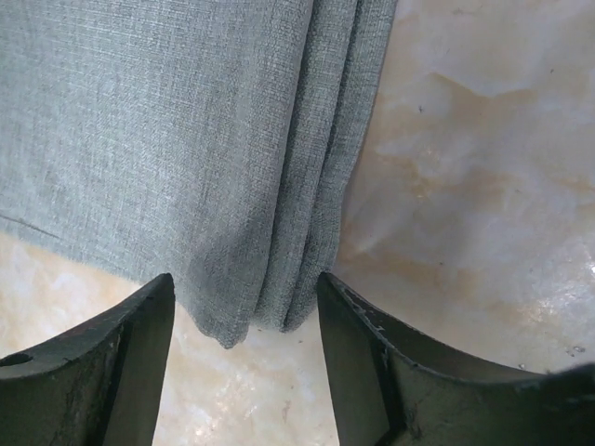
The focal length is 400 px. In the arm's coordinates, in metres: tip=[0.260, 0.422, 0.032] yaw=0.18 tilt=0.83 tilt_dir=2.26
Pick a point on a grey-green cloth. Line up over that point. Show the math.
Grey-green cloth: pixel (145, 124)
Going straight down, the gripper lands at: (248, 279)
Error right in the image ~ -0.051 m
Error up in the image ~ 0.058 m
Image right, in the arm's axes = (cos(yaw), sin(yaw)) = (cos(0.18), sin(0.18)) = (0.984, 0.179)
Image up, in the arm's axes = (-sin(yaw), cos(yaw)) = (-0.179, 0.984)
Move = error right * image right + error up * image up = -0.051 * (0.984, 0.179) + 0.058 * (-0.179, 0.984) = (-0.061, 0.048) m
Target = tip + move = (0.260, 0.422) + (-0.061, 0.048) = (0.199, 0.470) m
Distance to move = sqrt((-0.061)**2 + 0.048**2) = 0.078 m
Lined up already (within 0.02 m)? 0.078 >= 0.02, so no
